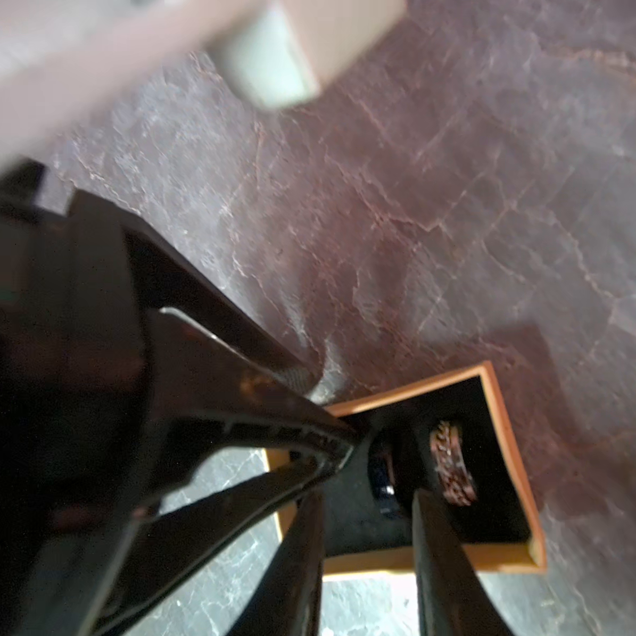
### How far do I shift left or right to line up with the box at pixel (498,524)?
Right by 3.9 cm.

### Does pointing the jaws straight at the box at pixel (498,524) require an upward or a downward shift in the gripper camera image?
Down.

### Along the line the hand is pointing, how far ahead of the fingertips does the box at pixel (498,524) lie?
Around 0.5 cm.

